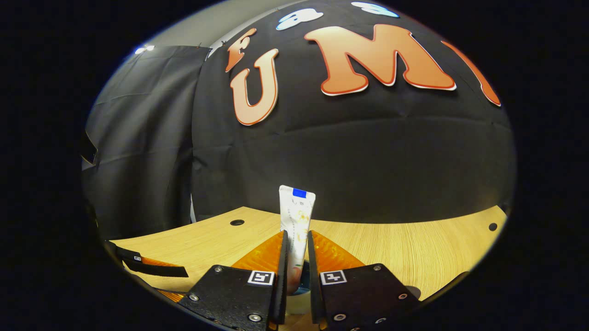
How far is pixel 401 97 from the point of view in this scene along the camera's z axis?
0.21 meters

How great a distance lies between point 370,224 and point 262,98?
55.0cm

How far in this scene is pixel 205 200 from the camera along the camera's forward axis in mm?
679

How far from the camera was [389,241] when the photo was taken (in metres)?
0.24

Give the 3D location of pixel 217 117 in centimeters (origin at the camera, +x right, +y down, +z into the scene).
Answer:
(-39.3, -29.3, 61.3)

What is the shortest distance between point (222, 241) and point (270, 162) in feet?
1.06

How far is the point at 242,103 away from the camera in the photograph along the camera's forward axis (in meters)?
0.50

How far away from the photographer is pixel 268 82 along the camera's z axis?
1.302 feet

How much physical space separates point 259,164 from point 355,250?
1.409 feet

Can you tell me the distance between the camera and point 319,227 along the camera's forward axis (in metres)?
0.39

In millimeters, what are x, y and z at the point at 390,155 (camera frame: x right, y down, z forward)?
(205, -36, 274)

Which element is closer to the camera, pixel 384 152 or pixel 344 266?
pixel 344 266

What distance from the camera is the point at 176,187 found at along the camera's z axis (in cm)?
58.5

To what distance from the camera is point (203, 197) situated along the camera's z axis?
2.228 ft

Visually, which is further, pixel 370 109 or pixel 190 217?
pixel 190 217

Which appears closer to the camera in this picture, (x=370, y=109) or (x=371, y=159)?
(x=370, y=109)

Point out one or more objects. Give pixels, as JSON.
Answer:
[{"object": "tube", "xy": [297, 209]}]

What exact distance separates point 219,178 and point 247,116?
36.8 cm
